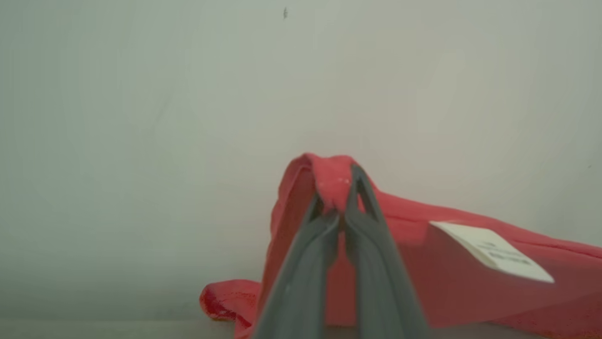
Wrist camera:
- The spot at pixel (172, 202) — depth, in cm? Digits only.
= 33.1
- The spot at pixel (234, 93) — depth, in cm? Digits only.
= 29.6
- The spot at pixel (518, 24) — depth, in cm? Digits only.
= 32.2
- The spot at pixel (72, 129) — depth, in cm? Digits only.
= 28.4
